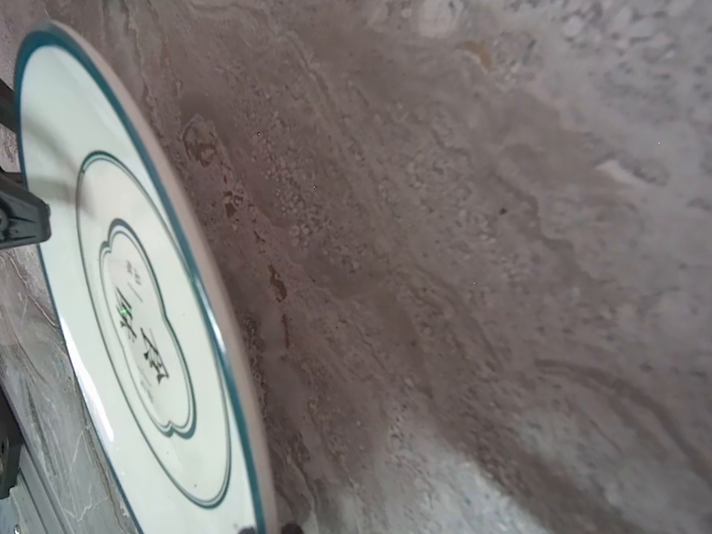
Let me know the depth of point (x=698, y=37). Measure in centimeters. 9.3
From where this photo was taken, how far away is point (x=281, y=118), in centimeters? 14.4
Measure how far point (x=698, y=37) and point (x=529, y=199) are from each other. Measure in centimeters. 3.5
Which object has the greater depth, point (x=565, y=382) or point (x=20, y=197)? point (x=20, y=197)
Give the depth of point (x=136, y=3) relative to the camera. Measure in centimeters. 18.6
